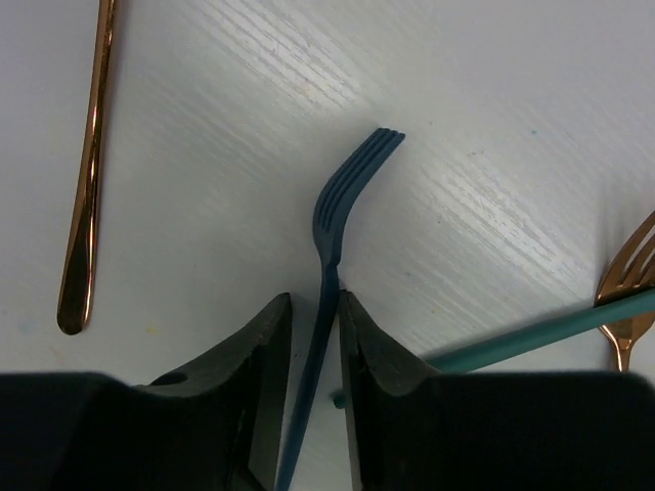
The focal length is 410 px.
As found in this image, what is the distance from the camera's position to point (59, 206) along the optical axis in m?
0.143

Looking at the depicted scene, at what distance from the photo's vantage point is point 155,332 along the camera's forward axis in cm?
15.6

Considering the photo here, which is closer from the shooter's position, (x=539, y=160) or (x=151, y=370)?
(x=539, y=160)

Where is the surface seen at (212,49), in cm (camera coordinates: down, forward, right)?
(-6.4, 13.0, -3.8)

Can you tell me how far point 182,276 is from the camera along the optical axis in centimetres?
14.9

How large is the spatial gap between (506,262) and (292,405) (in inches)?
3.91

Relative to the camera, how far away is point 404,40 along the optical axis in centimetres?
12.8

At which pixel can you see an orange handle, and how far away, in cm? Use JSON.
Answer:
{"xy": [87, 205], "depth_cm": 14.0}

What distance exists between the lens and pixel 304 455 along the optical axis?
6.66 inches

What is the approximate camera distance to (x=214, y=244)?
5.75 inches

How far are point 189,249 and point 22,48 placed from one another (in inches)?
3.29

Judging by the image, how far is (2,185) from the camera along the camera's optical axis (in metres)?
0.142

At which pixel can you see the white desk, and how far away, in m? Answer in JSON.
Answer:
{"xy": [491, 123], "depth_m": 0.134}

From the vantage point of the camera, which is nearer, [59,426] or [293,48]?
[59,426]

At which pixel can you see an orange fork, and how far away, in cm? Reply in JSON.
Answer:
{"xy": [626, 270], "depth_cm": 14.5}

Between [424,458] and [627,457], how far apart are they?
1.6cm

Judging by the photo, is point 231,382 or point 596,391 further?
point 231,382

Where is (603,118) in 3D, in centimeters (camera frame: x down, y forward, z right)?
(-4.3, 13.3, 9.1)

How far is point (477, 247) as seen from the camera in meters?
0.145
